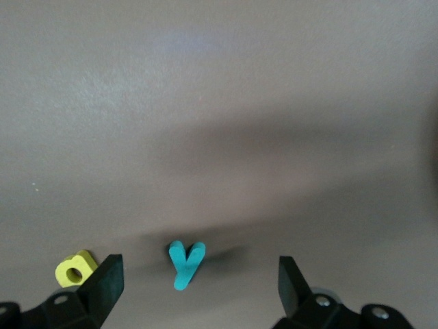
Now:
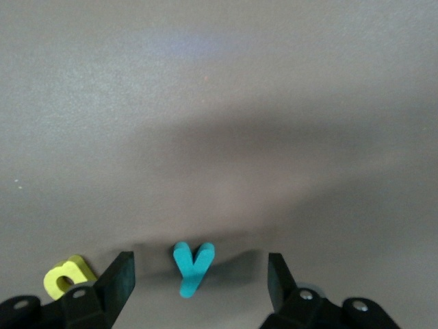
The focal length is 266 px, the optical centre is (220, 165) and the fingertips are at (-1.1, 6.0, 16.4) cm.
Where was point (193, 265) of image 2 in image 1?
[186, 262]
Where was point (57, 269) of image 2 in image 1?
[67, 261]
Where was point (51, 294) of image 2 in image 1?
[61, 283]
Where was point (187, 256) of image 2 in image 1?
[181, 254]
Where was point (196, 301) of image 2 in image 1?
[188, 293]
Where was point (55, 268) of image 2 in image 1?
[65, 261]
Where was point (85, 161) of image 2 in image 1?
[94, 168]
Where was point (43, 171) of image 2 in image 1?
[57, 176]
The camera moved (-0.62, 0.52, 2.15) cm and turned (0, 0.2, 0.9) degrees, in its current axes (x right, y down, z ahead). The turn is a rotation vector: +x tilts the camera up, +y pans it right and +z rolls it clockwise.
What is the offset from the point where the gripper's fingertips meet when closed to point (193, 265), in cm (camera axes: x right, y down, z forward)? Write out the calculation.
In image 1: (186, 262)
Lens distortion: small
Without the rotation = (186, 262) rotated by (0, -0.2, -0.9) degrees = (187, 263)
Disparity in x = 187 - 193 = -6 px, too small to triangulate
Depth by eye ≈ 15.5 cm
Right of the camera = (x - centre x) * depth / focal length = (193 - 220) * 15.5 / 266 = -1.6 cm
Down from the camera = (y - centre y) * depth / focal length = (265 - 165) * 15.5 / 266 = 5.8 cm
From the fingertips = (right, down, depth) - fingertips = (-1.6, 5.8, 15.5) - (-1.1, 6.0, 16.4) = (-0.5, -0.2, -0.9) cm
Between the fingers? yes
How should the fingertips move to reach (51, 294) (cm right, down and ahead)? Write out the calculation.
In image 1: (61, 283)
Lens distortion: small
Without the rotation = (61, 283) rotated by (0, -0.2, -0.9) degrees = (62, 286)
Disparity in x = 62 - 51 = 11 px
Pixels from centre = 62 - 220 = -158 px
Depth = (focal length * move right - pixels from centre * move ahead) / disparity = (266 * (-0.62) - (-158) * 2.15) / 11 = (-164.92 - (-339.7)) / 11 = 174.78 / 11 = 15.9 cm
Right of the camera ≈ -10.3 cm
Down from the camera ≈ 7.8 cm
From the fingertips = (right, down, depth) - fingertips = (-10.3, 7.8, 15.9) - (-1.1, 6.0, 16.4) = (-9.2, 1.8, -0.5) cm
Between the fingers? no
